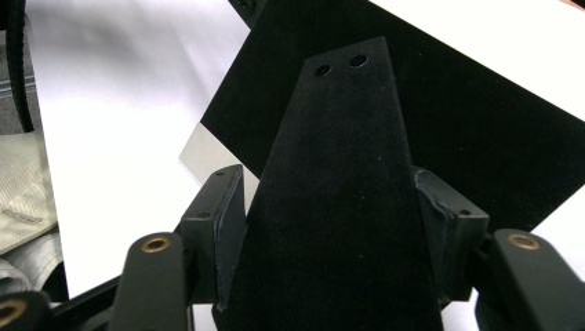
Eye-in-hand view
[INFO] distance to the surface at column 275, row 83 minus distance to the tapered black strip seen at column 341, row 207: 80 mm.
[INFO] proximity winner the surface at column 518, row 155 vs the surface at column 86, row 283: The surface at column 518, row 155.
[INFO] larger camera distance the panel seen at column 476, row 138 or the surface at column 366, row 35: The surface at column 366, row 35.
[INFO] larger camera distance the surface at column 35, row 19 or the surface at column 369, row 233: The surface at column 35, row 19.
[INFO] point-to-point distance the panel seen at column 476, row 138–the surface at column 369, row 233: 58 mm.
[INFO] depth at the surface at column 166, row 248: 64 mm.
